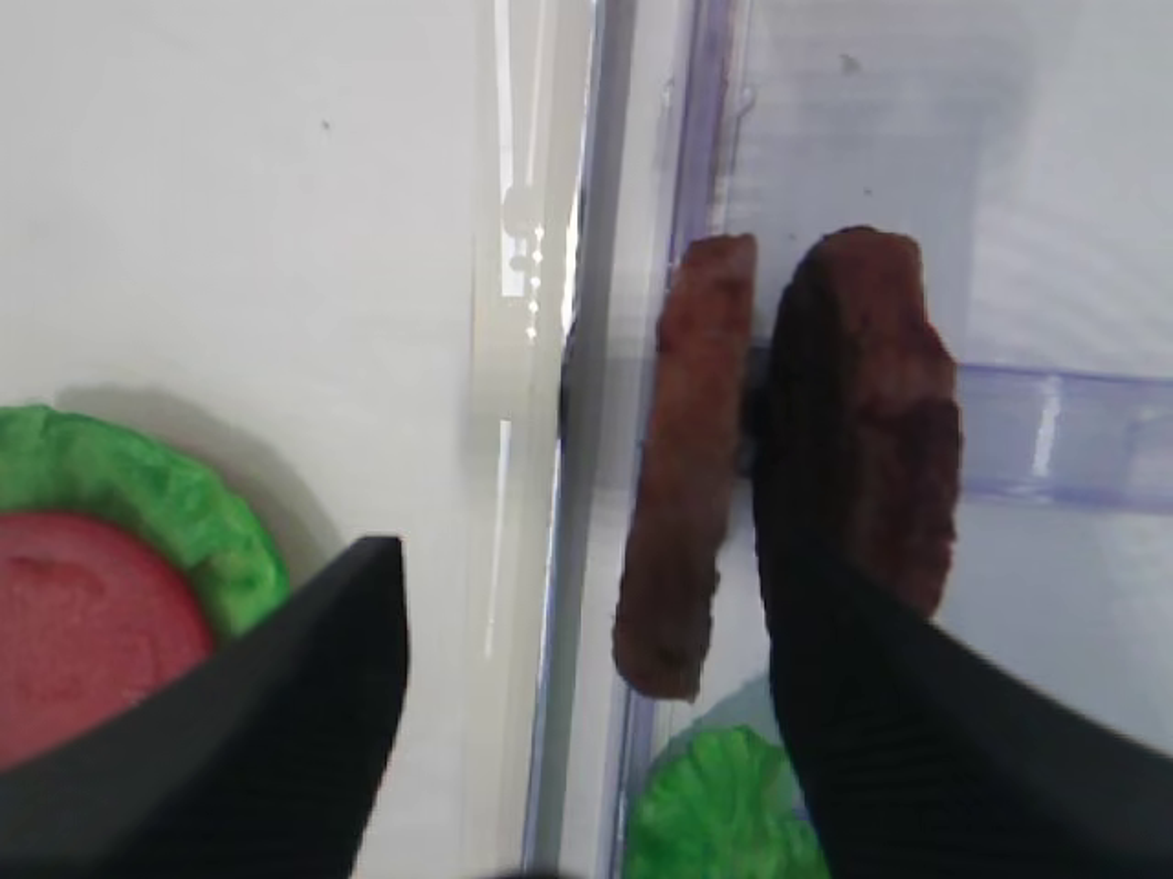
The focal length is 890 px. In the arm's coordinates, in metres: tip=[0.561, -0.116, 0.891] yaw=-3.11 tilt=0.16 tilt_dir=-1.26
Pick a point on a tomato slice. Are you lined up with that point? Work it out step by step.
Tomato slice: pixel (103, 623)
Going straight down, the gripper lands at: (605, 416)
Gap right in the picture ≈ -0.112 m
Gap up in the picture ≈ -0.042 m
Picture right, in the arm's axes = (cos(yaw), sin(yaw)) = (cos(-3.11), sin(-3.11)) = (-1.000, -0.032)
Picture up, in the arm's axes = (-sin(yaw), cos(yaw)) = (0.032, -1.000)
Move = gap right × picture right + gap up × picture up = -0.112 × (-1.000, -0.032) + (-0.042) × (0.032, -1.000) = (0.111, 0.046) m
Goal = tip + move = (0.561, -0.116) + (0.111, 0.046) = (0.672, -0.070) m
Length of the move = √(0.111² + 0.046²) = 0.120 m
Lined up (within 0.02 m)? 0.120 ≥ 0.02, so no
